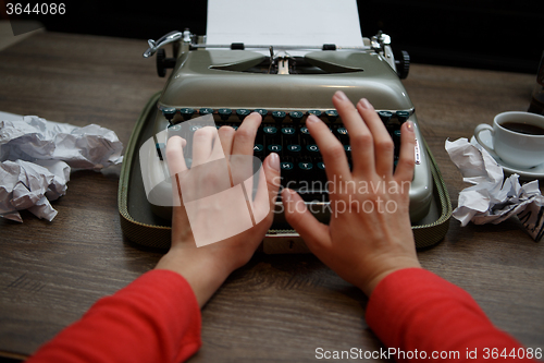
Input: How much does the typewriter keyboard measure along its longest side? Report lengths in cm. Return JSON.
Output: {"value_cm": 24.7}
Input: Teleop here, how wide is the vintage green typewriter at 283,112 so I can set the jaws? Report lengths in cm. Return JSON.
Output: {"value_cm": 28.8}
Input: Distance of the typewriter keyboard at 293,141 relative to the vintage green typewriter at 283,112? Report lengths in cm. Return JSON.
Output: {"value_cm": 4.2}
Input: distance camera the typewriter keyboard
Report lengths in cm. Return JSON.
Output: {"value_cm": 62.2}
